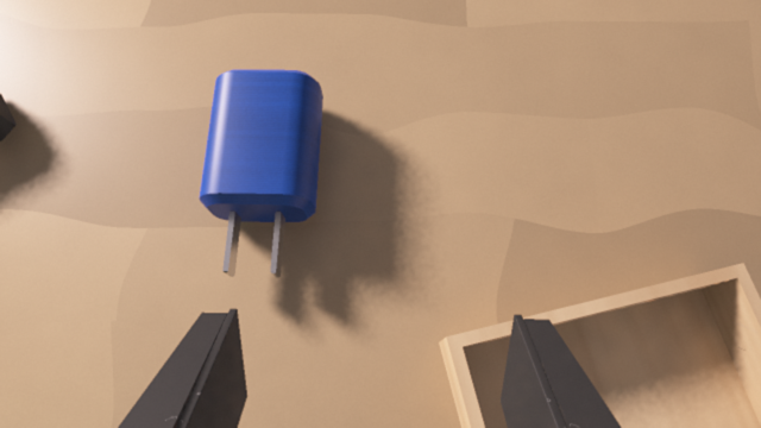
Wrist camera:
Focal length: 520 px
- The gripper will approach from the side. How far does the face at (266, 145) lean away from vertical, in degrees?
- 90 deg
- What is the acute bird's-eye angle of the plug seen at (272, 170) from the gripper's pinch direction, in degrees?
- 90 deg
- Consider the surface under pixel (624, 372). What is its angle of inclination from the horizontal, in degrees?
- 0 deg
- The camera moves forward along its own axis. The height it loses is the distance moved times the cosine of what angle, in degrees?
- 18 deg
